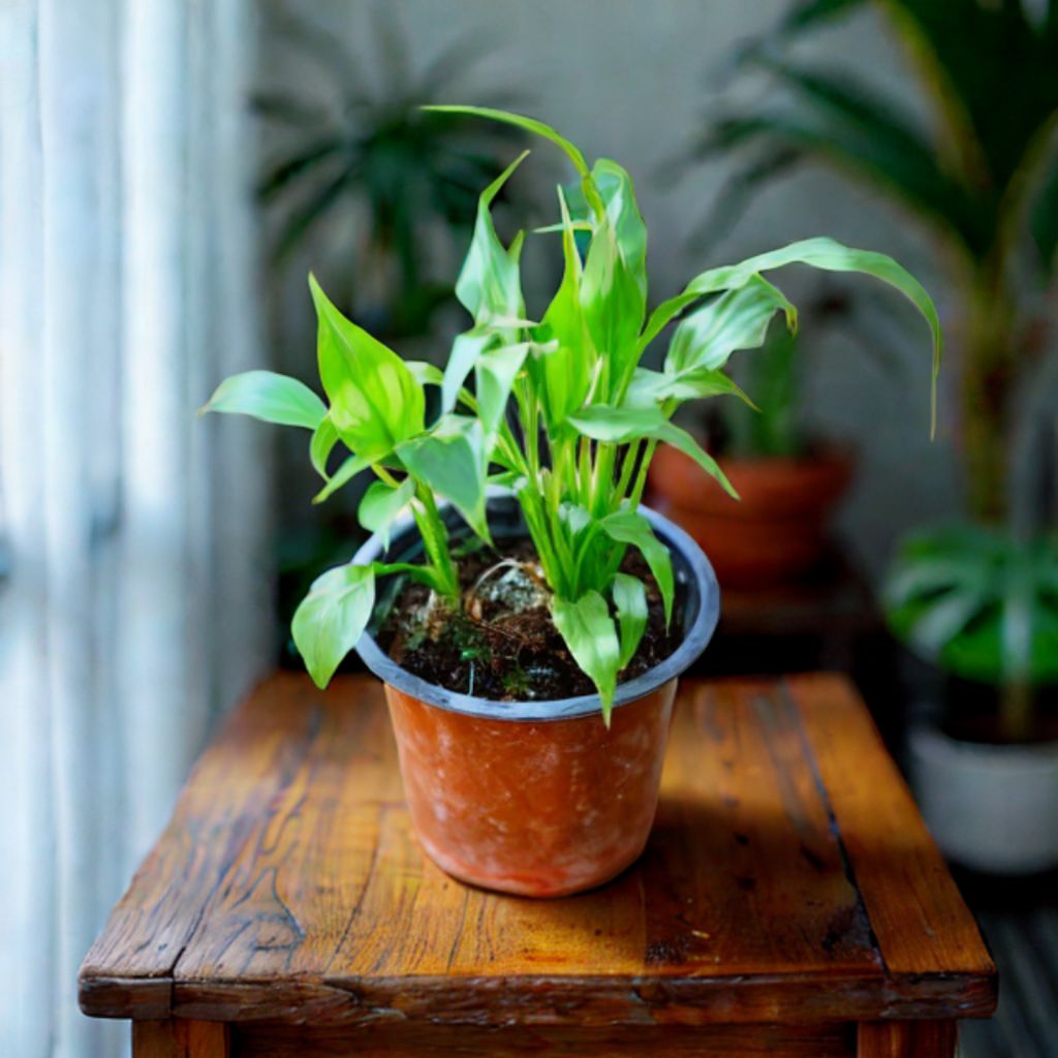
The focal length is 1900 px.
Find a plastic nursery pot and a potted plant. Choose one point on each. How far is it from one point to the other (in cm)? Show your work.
Plastic nursery pot: at (539, 751), depth ≈ 80.8 cm
Potted plant: at (539, 557), depth ≈ 87.1 cm
Gap across the image ≈ 8.2 cm
Depth gap = 87.1 - 80.8 = 6.3 cm
Straight-line distance = √(gap across the image² + depth gap²) = √(8.2² + 6.3²) = 10.3 cm
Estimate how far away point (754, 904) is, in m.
0.837
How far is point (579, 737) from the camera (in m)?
0.807
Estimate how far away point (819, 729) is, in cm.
101.1
